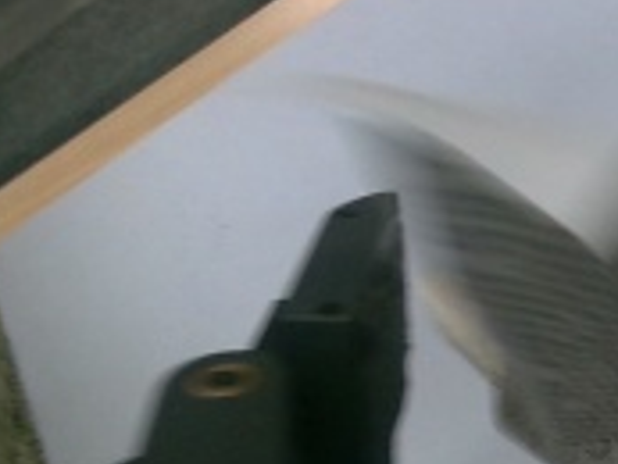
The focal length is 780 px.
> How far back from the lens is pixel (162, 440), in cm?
7.1 centimetres
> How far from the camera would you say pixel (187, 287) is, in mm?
250 millimetres
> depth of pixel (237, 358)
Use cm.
8.2 centimetres
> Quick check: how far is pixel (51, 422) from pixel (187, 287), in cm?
5.5 centimetres
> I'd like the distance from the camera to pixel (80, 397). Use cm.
24.8 centimetres
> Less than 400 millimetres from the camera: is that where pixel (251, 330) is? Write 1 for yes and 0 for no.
1
